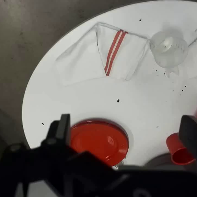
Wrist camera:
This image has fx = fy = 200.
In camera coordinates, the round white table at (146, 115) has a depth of 72.5 cm.
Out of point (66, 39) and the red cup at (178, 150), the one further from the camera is the red cup at (178, 150).
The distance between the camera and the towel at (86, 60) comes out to 61.2 cm.
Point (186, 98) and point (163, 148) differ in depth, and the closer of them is point (186, 98).
